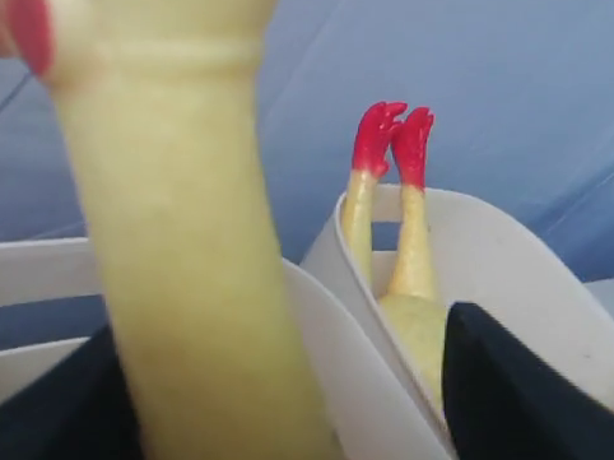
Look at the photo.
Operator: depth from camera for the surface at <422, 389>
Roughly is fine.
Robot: Roughly 24cm from the viewpoint.
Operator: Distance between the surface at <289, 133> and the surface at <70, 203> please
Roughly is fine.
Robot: 17cm
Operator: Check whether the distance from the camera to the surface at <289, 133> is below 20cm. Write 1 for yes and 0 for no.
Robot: 0
